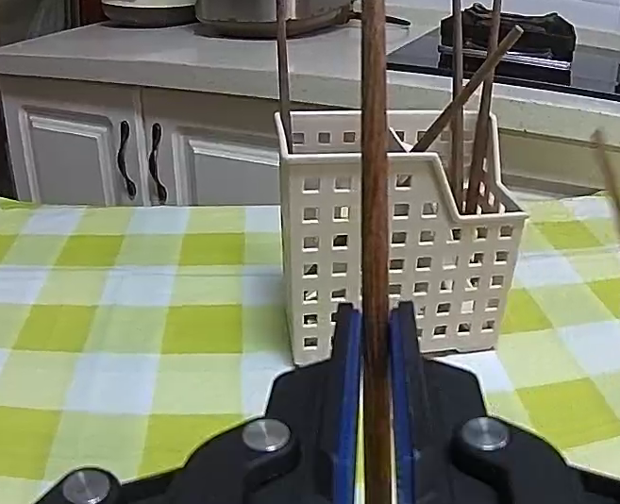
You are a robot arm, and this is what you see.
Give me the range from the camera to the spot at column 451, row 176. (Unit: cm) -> 39 cm.
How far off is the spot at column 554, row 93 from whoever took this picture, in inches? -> 26 in.
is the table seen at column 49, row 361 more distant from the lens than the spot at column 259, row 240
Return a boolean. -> False
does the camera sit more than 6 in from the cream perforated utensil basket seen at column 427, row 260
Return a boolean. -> True
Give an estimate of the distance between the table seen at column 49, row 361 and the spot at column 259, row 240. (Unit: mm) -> 225 mm.
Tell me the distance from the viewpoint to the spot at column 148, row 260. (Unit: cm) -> 49 cm.
